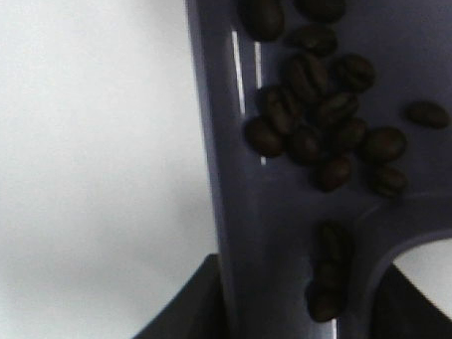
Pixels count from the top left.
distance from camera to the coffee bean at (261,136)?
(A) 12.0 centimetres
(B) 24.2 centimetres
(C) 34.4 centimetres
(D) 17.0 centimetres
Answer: (A)
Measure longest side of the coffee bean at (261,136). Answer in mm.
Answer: 11 millimetres
